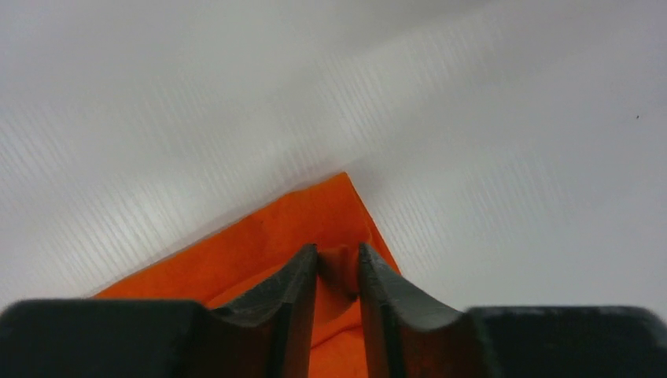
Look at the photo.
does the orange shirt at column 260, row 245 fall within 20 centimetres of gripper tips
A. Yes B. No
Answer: A
